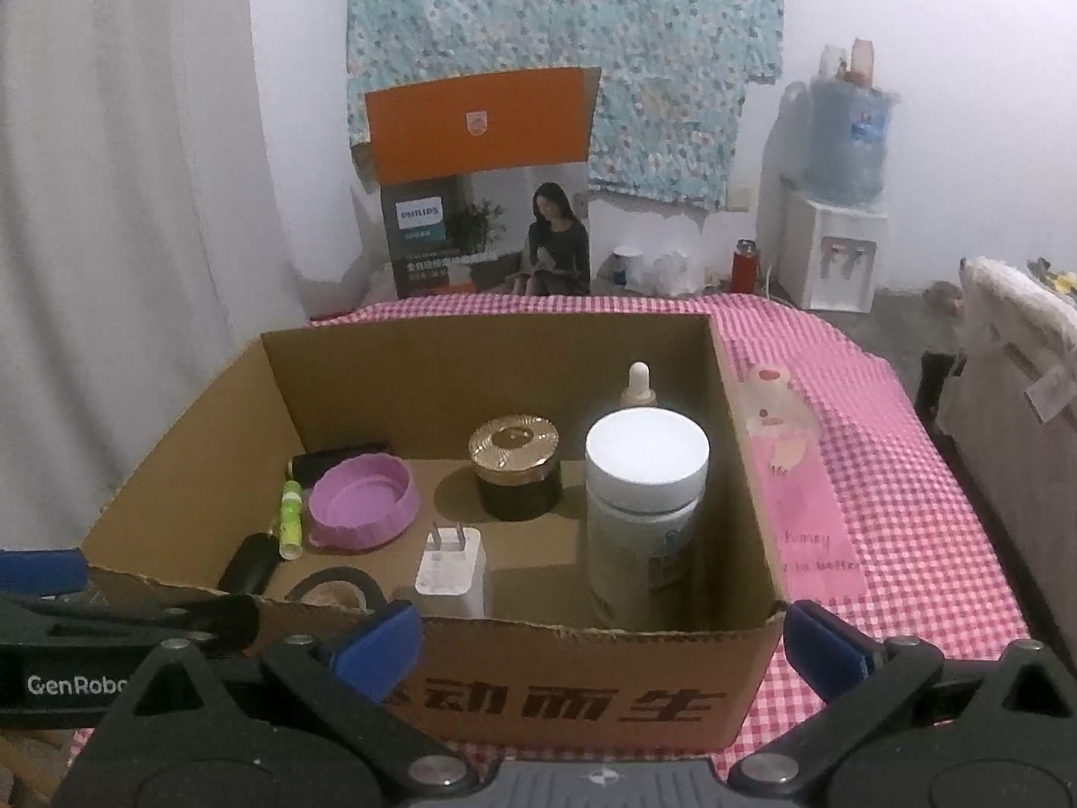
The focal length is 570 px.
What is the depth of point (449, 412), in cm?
37.7
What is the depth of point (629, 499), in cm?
22.4
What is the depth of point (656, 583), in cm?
25.1
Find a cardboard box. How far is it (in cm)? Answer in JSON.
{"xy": [534, 677], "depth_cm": 18.4}
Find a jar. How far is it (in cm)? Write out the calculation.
Location: (648, 457)
Edges: (587, 517), (695, 520)
Size in the image = √((695 − 587)² + (520 − 517)²) = 108 px
Real size ≈ 4.7 cm
Depth = focal length × real size / size in the image = 570 × 4.7 / 108 = 24.8 cm
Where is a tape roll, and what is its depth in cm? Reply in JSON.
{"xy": [348, 588], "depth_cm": 29.3}
